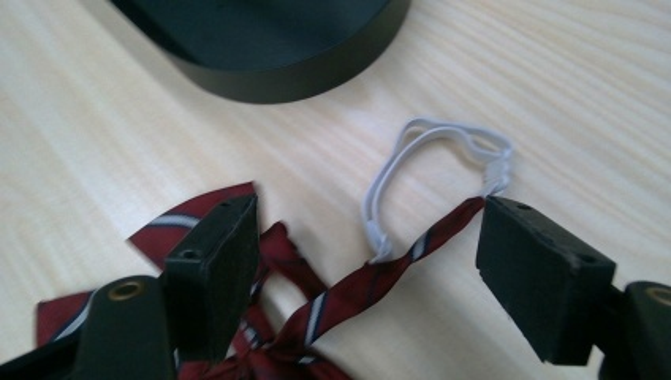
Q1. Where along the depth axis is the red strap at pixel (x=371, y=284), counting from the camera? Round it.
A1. 13 cm

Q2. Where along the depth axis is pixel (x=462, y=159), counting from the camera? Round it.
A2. 16 cm

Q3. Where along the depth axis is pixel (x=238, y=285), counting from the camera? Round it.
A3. 8 cm

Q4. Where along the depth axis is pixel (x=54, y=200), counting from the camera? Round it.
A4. 18 cm

